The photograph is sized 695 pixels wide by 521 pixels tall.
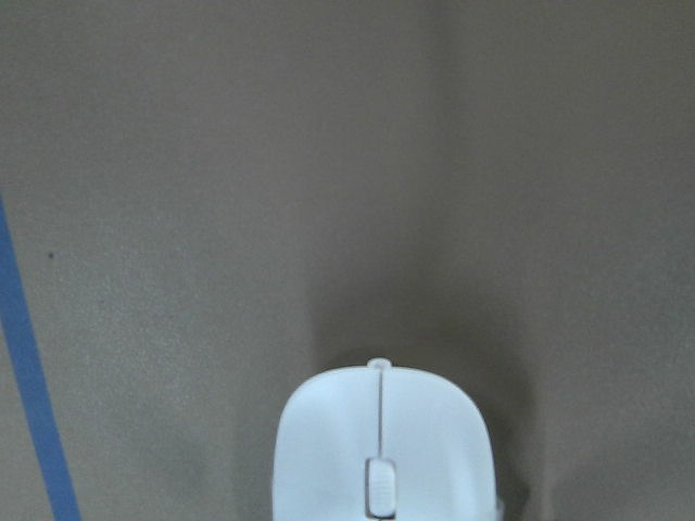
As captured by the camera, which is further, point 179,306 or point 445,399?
point 179,306

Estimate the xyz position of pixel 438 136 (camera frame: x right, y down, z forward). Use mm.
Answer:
(22, -31, 124)

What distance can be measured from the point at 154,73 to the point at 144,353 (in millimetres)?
79

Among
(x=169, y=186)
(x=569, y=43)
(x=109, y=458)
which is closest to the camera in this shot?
(x=569, y=43)

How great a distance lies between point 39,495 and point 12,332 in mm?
61

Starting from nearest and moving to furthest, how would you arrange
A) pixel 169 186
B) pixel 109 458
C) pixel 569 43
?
pixel 569 43, pixel 169 186, pixel 109 458

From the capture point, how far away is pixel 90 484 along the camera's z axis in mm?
167

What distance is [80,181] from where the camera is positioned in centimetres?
13.8

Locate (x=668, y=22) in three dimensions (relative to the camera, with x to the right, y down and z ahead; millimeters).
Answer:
(71, -54, 111)

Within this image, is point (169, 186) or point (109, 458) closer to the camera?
point (169, 186)

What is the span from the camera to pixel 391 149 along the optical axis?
126 mm

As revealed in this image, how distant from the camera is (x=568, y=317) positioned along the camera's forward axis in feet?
0.435

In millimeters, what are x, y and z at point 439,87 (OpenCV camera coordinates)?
(22, -42, 121)

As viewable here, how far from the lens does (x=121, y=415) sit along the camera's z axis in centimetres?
15.8

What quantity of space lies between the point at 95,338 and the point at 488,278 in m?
0.116

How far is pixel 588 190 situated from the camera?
4.85 inches

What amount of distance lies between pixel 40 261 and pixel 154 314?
36 millimetres

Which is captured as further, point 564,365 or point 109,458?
point 109,458

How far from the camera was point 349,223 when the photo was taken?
132 millimetres

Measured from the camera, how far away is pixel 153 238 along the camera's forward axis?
0.140 m

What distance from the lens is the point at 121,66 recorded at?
128 mm

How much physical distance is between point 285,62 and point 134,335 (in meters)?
0.089

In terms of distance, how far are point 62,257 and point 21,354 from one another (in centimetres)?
3.7
